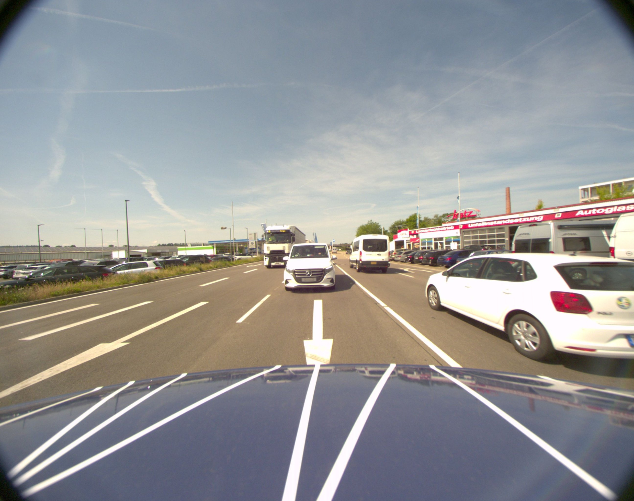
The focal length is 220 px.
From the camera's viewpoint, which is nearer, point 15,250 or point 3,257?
point 3,257

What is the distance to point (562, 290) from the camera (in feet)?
9.66

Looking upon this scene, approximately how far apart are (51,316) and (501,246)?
37.4 metres

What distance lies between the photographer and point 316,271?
8.41 m

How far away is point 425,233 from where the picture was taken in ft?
125

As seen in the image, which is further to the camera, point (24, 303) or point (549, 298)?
point (24, 303)

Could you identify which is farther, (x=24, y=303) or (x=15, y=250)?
(x=15, y=250)

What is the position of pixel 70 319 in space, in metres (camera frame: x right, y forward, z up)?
(-6.52, 5.86, -1.76)

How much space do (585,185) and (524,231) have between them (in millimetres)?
107051

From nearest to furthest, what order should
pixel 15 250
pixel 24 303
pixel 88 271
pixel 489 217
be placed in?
pixel 24 303 < pixel 88 271 < pixel 489 217 < pixel 15 250

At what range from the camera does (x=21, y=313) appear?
650cm

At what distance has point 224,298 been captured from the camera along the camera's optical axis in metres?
8.08

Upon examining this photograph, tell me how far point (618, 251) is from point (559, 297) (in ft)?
32.4

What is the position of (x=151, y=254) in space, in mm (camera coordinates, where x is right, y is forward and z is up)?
(-43812, 58373, -485)

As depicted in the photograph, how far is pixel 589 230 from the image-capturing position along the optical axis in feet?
29.9

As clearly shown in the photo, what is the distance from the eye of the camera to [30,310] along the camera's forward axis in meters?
6.74

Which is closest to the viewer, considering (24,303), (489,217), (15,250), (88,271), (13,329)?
(13,329)

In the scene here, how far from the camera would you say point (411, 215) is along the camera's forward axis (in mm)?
66141

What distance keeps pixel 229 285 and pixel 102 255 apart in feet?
274

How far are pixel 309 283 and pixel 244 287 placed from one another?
410 cm

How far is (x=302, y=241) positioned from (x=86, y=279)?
20.7 meters

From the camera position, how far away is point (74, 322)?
562cm

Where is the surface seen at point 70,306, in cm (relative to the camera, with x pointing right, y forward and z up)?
(-801, 719, -174)
